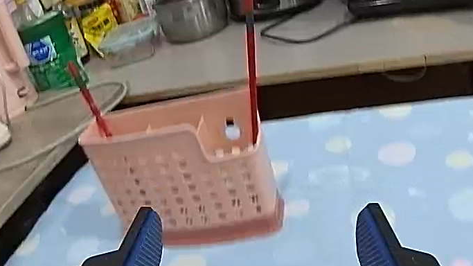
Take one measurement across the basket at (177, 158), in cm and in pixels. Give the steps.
True size: about 15.9 cm
Edges: (167, 101), (195, 244)
Size in pixels = sqrt((195 - 167)^2 + (244 - 101)^2) = 146 px
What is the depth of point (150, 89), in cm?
82.2
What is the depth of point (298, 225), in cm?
44.5
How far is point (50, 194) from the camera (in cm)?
64.8
